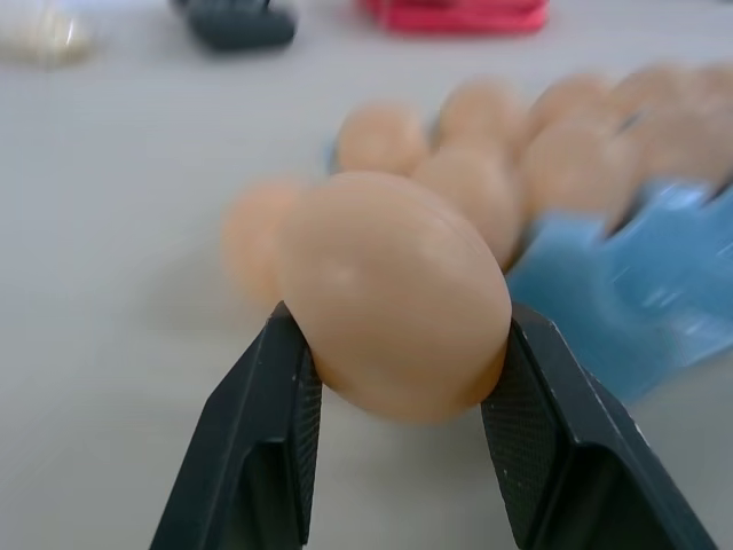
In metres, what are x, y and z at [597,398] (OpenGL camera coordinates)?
(0.033, -0.017, -0.064)

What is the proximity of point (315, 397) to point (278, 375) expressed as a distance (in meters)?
0.011

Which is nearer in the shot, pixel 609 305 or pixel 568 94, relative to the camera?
pixel 609 305

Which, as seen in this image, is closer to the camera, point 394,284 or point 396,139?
point 394,284

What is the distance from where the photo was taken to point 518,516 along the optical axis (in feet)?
0.228

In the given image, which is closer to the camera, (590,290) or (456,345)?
(456,345)

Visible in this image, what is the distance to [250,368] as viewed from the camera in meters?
0.069

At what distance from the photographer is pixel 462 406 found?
7.6 cm

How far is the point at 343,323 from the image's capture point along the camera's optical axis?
7.3 cm

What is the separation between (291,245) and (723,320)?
0.110 meters

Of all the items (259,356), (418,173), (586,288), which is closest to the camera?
(259,356)

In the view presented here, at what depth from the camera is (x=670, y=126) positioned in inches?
5.99

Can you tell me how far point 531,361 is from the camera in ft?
0.227

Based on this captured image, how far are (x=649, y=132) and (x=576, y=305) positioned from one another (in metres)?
0.089

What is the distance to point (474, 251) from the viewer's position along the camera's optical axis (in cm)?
7.8

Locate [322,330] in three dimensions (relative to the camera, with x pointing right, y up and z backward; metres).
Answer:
(-0.007, -0.009, -0.074)

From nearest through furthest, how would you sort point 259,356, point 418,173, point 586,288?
1. point 259,356
2. point 586,288
3. point 418,173

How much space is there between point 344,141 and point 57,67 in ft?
1.165

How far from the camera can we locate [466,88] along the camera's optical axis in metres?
0.197

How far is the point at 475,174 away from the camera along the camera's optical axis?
14.9 cm

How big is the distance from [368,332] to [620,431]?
0.038 m

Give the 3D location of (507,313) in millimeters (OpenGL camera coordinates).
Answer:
(25, -6, -79)
